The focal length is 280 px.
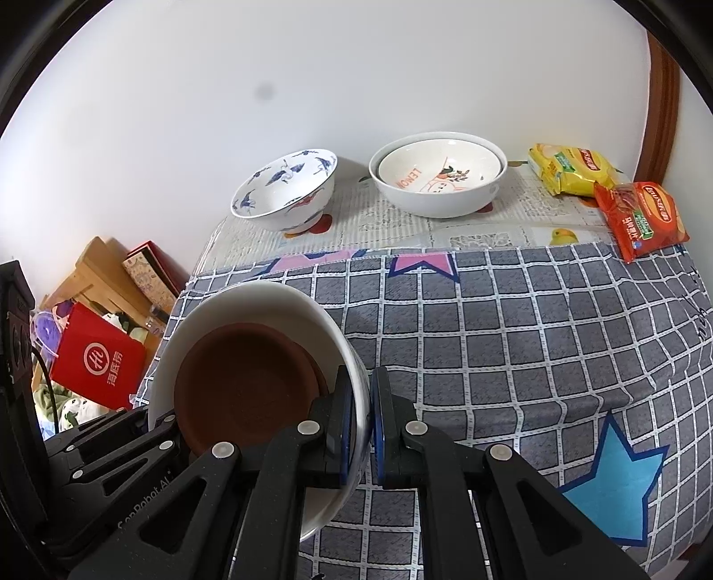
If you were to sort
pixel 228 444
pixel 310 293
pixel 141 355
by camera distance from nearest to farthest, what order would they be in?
pixel 228 444 < pixel 310 293 < pixel 141 355

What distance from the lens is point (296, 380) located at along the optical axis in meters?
0.114

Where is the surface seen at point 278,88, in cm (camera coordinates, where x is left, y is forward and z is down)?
(13.7, 33.1, -35.3)

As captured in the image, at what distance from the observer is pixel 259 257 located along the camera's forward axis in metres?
0.410

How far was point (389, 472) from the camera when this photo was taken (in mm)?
64

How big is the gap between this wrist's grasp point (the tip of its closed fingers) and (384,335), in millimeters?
152

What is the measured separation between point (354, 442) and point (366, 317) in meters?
0.212

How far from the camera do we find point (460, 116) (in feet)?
1.180

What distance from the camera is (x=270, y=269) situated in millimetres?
364

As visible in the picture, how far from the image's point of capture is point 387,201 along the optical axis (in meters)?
0.411

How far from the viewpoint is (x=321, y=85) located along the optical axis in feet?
1.087

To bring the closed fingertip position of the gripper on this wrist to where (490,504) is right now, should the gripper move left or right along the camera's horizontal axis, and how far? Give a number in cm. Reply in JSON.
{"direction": "right", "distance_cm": 3.2}

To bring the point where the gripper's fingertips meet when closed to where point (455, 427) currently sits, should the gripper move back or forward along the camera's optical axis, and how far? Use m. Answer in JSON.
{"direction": "forward", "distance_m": 0.073}

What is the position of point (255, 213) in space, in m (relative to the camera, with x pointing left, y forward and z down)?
(0.177, 0.415, -0.150)

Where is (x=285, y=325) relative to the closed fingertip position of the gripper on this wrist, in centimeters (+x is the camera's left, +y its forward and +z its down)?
(4.0, 0.6, -2.6)

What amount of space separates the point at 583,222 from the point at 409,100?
0.327m

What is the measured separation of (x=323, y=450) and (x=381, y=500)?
0.173m

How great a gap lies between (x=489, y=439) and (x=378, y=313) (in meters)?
0.170

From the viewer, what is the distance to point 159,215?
0.529m

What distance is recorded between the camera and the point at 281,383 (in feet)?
0.382

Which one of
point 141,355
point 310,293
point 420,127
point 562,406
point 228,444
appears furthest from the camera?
point 141,355

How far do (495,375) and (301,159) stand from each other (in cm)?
44.1

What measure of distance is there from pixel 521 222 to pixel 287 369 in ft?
1.144

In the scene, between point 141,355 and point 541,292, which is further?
point 141,355

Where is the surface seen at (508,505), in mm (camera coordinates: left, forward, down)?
(-34, 45, 47)

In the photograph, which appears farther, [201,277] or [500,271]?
[201,277]

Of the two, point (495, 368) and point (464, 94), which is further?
point (464, 94)
